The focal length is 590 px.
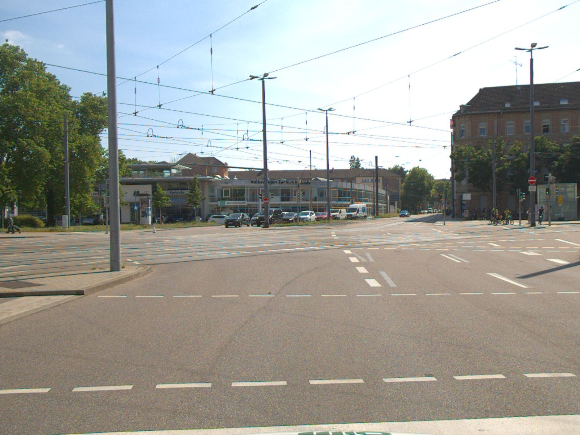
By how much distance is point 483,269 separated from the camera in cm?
1620

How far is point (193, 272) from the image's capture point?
15424 mm

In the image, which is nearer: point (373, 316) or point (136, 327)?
point (136, 327)

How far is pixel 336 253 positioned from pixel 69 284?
11.1 metres

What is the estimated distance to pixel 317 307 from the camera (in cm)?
966

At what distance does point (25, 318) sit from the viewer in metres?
8.67

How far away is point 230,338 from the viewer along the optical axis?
730cm

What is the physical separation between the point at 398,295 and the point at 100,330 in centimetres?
575

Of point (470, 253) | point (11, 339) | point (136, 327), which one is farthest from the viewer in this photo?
point (470, 253)

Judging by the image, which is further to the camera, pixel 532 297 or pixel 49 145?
pixel 49 145

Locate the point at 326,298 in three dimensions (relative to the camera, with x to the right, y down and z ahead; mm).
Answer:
(679, 1448, 11036)

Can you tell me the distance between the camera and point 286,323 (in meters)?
8.24

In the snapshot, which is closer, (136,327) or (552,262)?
(136,327)

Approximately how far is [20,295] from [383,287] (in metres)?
7.11

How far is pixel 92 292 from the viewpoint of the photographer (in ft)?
36.7

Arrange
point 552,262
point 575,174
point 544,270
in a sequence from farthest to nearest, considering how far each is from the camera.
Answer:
point 575,174 > point 552,262 > point 544,270

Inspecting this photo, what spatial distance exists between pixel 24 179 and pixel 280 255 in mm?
53116

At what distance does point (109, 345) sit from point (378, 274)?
30.2ft

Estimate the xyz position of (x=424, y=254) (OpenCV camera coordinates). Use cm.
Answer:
(483, 127, 2085)

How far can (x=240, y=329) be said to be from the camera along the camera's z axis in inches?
310

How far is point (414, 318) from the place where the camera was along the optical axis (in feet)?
28.5

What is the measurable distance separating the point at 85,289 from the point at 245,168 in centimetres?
4552

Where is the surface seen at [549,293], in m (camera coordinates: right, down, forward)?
(5.16, 1.45, 11.45)
